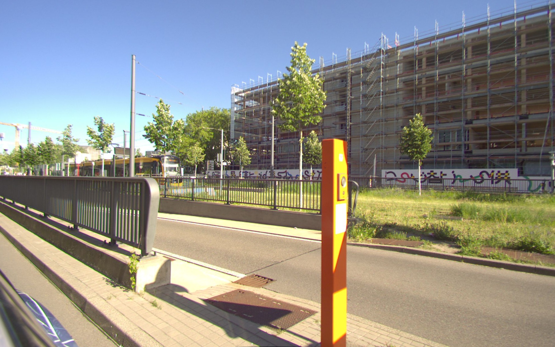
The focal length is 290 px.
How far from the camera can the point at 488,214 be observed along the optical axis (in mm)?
10202

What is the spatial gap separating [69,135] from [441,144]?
144ft

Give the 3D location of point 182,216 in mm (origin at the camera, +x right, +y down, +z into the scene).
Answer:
(-3946, 1881, 12603)

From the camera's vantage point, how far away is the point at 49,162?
36.7m

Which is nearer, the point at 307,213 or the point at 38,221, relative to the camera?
the point at 38,221

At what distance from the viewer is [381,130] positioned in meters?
44.6

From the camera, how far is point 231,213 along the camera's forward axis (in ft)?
35.6

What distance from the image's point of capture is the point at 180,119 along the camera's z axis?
17.4m

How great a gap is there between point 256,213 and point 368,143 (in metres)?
36.4

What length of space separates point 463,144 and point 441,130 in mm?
3274

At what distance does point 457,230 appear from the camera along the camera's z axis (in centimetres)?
707

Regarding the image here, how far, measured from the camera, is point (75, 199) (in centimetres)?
542

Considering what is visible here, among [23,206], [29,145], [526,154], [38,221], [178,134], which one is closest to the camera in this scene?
[38,221]

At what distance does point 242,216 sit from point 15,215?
6.80 meters

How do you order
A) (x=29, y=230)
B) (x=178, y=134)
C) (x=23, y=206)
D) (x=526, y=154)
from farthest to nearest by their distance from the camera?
(x=526, y=154)
(x=178, y=134)
(x=23, y=206)
(x=29, y=230)

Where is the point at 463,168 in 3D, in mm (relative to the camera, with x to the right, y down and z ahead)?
(24588, -483, 37183)

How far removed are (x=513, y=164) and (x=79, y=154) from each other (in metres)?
50.5

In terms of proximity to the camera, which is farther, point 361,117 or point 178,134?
point 361,117

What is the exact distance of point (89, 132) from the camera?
23.2 metres

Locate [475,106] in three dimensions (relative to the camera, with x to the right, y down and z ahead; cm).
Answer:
(2898, -914, 4132)

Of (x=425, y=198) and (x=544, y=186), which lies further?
(x=544, y=186)

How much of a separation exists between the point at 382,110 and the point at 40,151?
1869 inches

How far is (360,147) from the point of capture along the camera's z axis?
4678 centimetres
